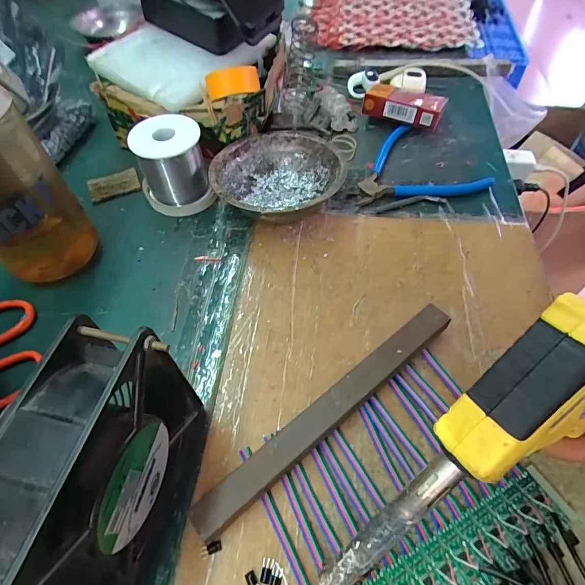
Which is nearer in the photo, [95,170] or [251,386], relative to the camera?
[251,386]

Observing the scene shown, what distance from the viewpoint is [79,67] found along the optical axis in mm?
470

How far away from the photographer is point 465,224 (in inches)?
14.37

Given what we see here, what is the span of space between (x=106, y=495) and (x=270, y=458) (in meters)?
0.10

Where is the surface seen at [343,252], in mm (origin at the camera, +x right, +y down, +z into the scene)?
(46, -37, 347)

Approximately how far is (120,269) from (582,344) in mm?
338

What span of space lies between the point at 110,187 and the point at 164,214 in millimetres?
76

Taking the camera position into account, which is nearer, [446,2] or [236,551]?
[236,551]

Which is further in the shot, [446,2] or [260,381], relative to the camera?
[446,2]

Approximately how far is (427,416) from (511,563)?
86 mm

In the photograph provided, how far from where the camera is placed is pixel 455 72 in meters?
0.52

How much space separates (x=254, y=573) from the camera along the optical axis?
21.2cm

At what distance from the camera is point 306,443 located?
238 millimetres

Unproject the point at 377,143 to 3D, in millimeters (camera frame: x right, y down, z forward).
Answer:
(104, -182, 463)

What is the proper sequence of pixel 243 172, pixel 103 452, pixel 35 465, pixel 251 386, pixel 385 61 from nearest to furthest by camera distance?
pixel 35 465, pixel 103 452, pixel 251 386, pixel 243 172, pixel 385 61

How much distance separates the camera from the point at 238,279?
336 millimetres

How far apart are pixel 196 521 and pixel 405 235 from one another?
28.4 centimetres

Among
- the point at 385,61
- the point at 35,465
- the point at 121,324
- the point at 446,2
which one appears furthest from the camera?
the point at 446,2

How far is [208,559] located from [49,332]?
213 millimetres

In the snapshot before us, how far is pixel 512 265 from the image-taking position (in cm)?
33.8

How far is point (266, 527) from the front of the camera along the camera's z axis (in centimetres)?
22.5

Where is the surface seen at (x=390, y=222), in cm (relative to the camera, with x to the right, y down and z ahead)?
(9.5, -6.8, 37.0)

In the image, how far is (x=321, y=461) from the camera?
24.5 centimetres
